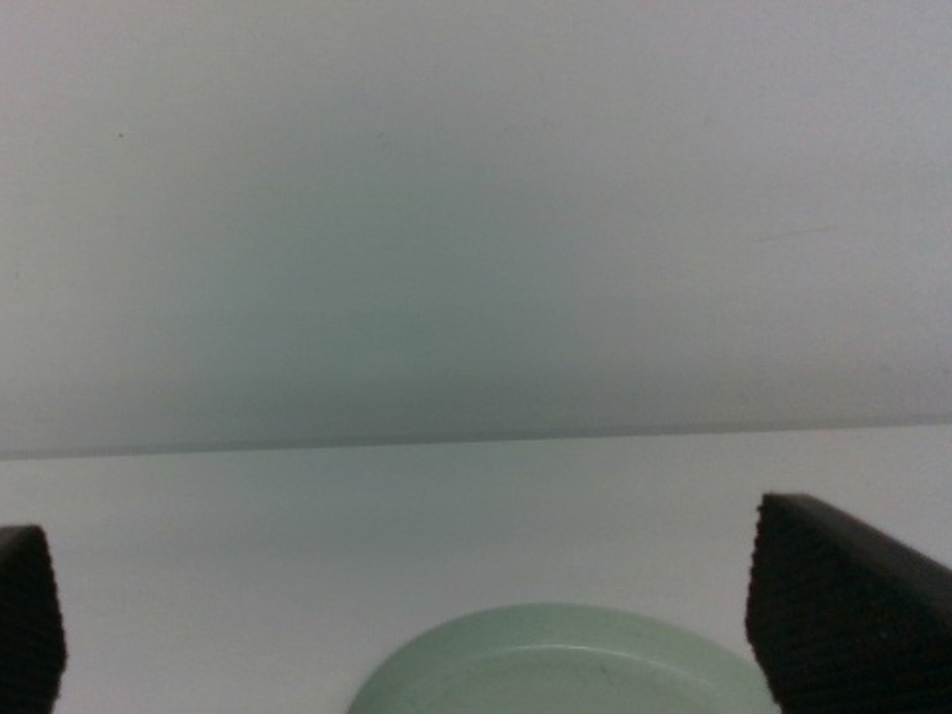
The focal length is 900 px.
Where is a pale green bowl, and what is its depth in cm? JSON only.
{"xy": [574, 671], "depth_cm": 40.9}
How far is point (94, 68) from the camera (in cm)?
58.2
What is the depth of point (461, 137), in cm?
60.6
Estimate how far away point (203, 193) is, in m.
0.61
